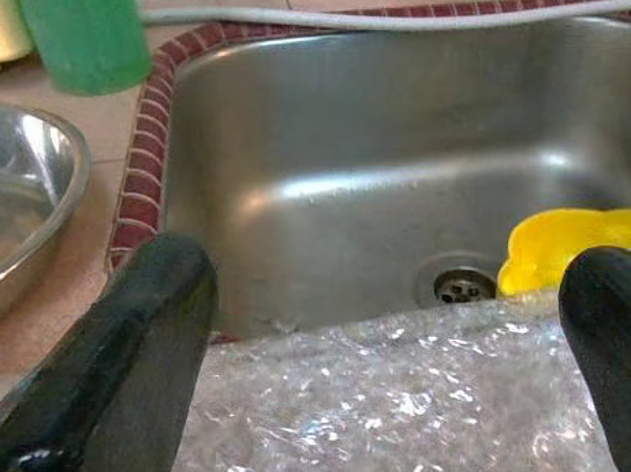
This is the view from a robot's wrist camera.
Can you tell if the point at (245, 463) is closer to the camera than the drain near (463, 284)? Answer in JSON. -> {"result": true}
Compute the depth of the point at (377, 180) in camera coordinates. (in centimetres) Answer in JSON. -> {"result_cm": 49.2}
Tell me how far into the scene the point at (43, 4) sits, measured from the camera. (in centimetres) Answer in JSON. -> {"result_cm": 29.5}
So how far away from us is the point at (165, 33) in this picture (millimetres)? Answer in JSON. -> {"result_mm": 411}
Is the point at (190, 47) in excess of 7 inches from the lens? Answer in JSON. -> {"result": true}
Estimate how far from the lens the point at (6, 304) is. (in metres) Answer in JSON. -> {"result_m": 0.181}
